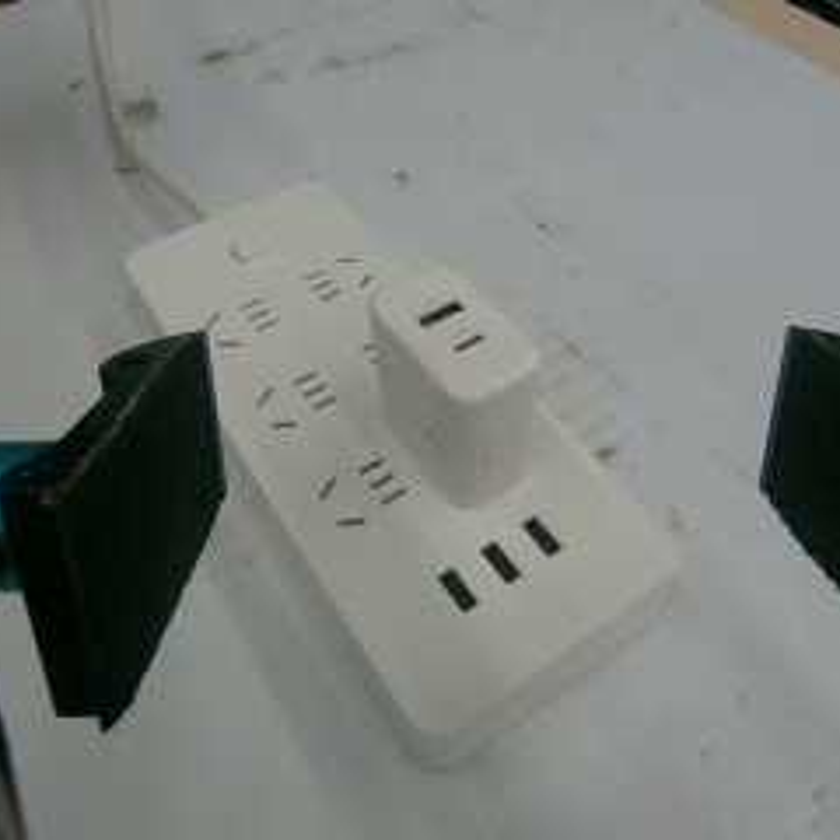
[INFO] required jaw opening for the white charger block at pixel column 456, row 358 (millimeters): 63
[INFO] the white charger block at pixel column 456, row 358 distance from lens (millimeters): 186
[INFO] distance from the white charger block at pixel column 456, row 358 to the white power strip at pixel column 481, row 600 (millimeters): 63
